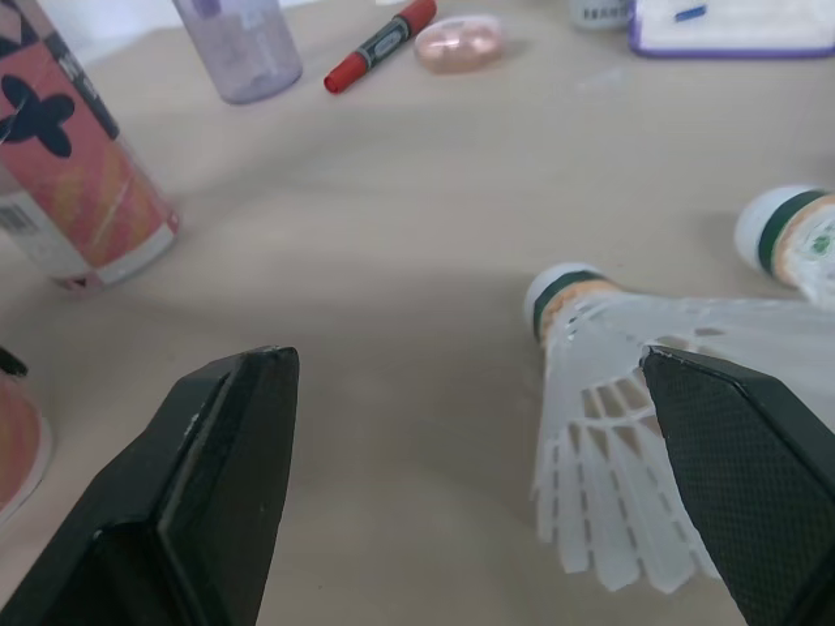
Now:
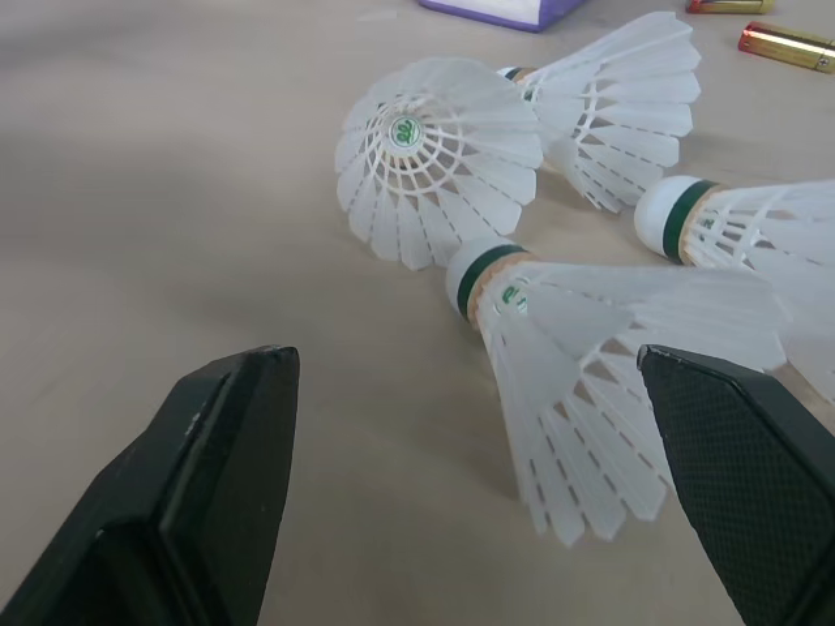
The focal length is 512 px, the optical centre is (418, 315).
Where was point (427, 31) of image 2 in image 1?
[660, 81]
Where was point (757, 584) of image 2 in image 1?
on the gripper
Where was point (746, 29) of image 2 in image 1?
out of view
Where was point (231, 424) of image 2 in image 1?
on the gripper
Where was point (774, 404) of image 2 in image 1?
on the gripper
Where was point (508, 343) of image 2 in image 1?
moved
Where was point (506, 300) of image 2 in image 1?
moved
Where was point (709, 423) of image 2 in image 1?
on the gripper
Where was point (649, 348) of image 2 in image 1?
on the gripper
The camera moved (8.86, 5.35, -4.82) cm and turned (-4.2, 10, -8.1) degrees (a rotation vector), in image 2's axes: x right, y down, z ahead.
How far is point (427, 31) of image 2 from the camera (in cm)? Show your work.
Same point in image 1: (660, 81)
Lens distortion: small
With the camera's turn undone = (660, 81) rotated by (4.2, -10, 8.1) degrees = (595, 82)
Parallax in x = 595 - 427 = 168 px
Pixels from centre = 595 - 418 = 177 px
Depth = (focal length * move right - pixels from centre * move ahead) / parallax = (512 * 8.86 - 177 * (-4.82)) / 168 = (4536.32 - (-853.14)) / 168 = 5389.46 / 168 = 32.1 cm
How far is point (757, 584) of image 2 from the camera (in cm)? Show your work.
Same point in image 1: it moves with the camera, so can't triangulate
Depth ~ 6.7 cm
